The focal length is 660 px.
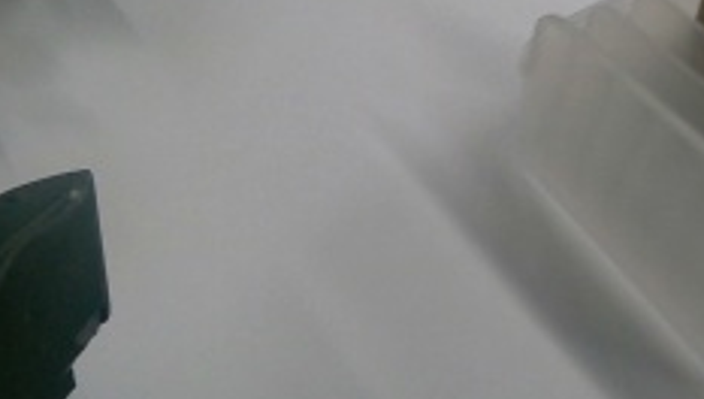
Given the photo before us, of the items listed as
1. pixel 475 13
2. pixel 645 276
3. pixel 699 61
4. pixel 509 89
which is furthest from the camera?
pixel 475 13

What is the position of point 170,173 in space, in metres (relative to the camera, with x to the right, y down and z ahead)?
(-0.074, -0.011, 0.272)

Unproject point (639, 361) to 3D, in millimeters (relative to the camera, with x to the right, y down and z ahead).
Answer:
(98, 55, 226)

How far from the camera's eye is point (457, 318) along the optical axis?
9.30 inches

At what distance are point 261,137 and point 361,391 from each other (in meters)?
0.11

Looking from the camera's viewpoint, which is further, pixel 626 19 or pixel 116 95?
pixel 116 95

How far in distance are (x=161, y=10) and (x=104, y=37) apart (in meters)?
0.03

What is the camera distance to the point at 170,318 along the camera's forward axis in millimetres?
240

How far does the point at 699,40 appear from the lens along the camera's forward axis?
0.21 metres

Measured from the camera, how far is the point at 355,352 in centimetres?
23.1

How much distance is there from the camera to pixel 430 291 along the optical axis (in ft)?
0.79

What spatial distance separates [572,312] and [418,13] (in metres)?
0.16

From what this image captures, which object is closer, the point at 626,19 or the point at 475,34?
the point at 626,19

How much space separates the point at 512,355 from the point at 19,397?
18.6 centimetres

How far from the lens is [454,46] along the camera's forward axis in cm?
30.3

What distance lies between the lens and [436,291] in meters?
0.24

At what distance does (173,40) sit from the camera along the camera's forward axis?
311 millimetres

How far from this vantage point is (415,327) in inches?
9.26

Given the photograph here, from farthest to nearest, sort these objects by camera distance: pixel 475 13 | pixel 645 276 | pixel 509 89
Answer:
pixel 475 13 → pixel 509 89 → pixel 645 276

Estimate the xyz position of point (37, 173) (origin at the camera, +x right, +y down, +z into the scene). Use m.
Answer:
(-0.130, -0.011, 0.274)

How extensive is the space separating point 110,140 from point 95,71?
4.3 cm

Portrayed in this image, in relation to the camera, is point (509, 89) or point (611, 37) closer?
point (611, 37)

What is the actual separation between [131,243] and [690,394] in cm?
20.6
